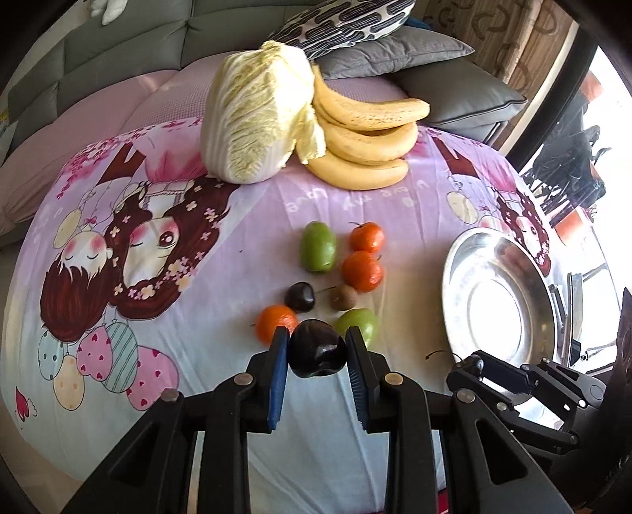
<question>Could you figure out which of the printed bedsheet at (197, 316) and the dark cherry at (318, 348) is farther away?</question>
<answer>Probably the printed bedsheet.</answer>
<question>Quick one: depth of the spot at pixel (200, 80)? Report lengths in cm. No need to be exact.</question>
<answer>Depth: 40 centimeters.</answer>
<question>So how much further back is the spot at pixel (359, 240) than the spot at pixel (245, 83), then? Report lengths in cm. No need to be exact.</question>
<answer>9 centimeters behind.</answer>
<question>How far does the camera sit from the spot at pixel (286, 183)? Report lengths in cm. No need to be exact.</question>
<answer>It's roughly 28 centimeters from the lens.</answer>
